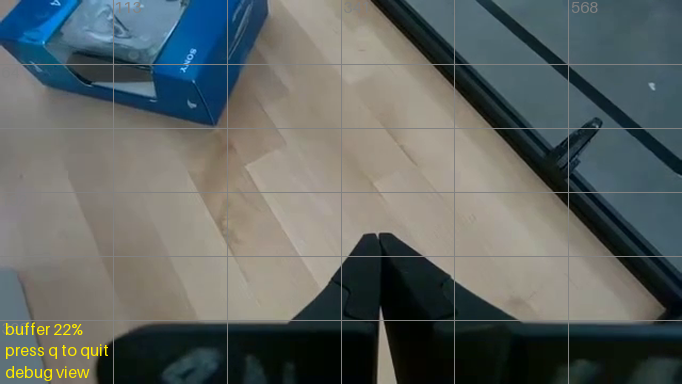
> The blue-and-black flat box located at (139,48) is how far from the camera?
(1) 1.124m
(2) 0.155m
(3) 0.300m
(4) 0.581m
3
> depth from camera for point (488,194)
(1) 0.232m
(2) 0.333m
2
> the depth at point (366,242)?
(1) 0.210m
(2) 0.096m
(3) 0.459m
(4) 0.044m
2
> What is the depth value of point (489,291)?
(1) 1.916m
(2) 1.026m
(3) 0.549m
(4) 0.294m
4
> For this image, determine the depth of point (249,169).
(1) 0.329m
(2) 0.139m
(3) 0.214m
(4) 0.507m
1
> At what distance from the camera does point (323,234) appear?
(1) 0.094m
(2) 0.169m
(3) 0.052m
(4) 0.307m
4
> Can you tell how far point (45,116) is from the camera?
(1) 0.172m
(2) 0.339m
2
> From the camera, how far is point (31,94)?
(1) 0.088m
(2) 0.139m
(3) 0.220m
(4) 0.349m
4
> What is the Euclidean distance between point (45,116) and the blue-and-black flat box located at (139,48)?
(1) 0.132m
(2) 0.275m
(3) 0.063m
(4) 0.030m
1
